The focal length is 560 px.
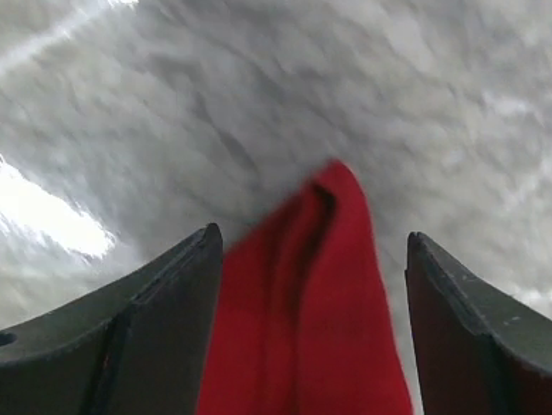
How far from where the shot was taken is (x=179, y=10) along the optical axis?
0.154m

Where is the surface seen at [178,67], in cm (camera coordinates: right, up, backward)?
(-2.7, 4.0, -15.8)

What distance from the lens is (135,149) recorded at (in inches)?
6.47

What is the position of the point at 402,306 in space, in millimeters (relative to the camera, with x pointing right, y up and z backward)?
(44, -34, -193)

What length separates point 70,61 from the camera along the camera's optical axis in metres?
0.154

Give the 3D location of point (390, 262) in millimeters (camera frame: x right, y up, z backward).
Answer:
(39, -18, -187)

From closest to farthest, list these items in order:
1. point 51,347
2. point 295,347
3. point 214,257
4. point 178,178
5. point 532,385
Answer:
point 532,385 → point 51,347 → point 214,257 → point 178,178 → point 295,347

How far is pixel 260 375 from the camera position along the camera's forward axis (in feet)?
0.633

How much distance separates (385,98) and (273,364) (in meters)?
0.096

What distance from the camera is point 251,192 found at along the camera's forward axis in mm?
173

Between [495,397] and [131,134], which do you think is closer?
[495,397]

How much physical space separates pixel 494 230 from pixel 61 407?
15.8cm

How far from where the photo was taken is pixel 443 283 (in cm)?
10.3

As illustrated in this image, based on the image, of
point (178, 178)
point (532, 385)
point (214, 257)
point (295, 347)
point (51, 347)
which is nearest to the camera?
point (532, 385)

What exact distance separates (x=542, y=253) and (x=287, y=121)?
0.107 metres

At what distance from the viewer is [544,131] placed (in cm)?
18.0

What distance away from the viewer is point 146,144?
0.164 meters

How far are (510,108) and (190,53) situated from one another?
103 mm

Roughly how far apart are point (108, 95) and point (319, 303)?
0.298 ft

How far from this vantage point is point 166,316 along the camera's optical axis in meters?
0.107

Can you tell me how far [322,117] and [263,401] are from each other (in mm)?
99

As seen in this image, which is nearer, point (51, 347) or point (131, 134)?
point (51, 347)

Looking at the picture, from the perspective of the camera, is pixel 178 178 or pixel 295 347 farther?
pixel 295 347
